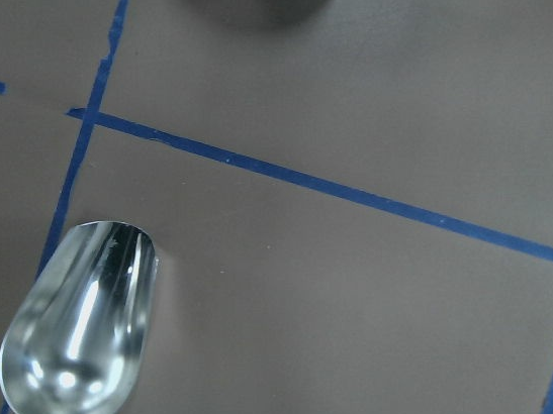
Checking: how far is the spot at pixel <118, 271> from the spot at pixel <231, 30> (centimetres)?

20.3

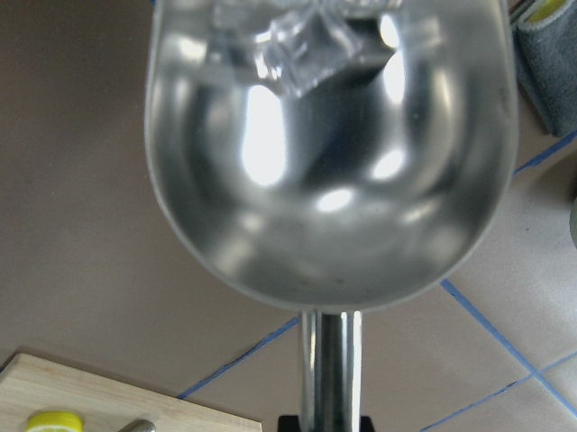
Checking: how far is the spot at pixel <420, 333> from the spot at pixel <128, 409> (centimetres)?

36.0

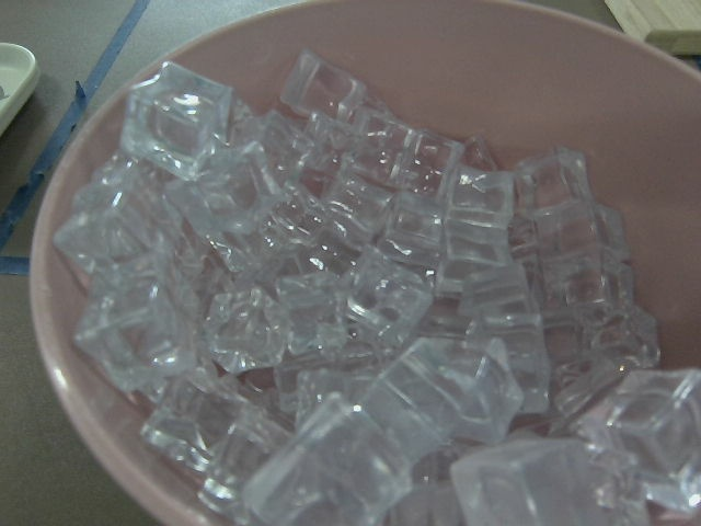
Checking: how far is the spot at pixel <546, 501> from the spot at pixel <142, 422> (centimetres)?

9.0

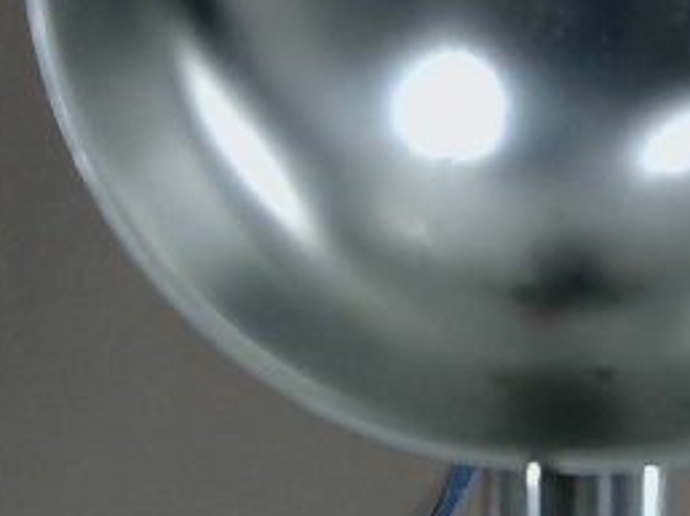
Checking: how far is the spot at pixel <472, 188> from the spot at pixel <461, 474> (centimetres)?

35.4

